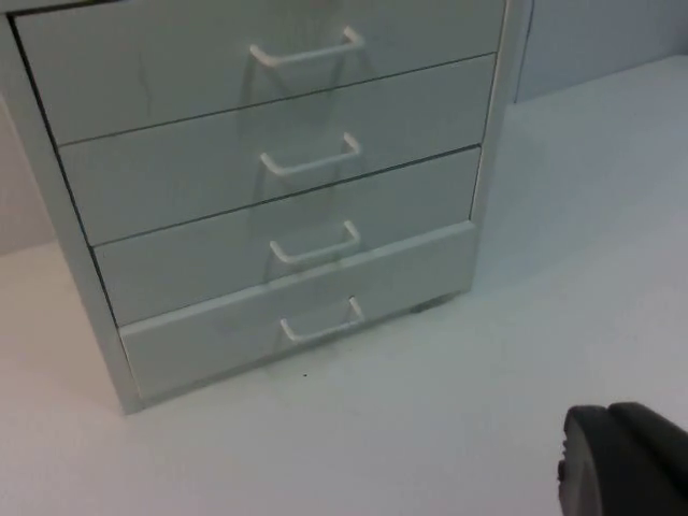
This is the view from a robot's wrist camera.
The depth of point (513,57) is 0.502 meters.
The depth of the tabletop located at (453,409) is 0.553 meters.
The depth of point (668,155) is 0.869 meters.
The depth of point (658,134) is 0.908 meters.
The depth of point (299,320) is 0.564 meters.
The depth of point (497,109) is 0.527 meters.
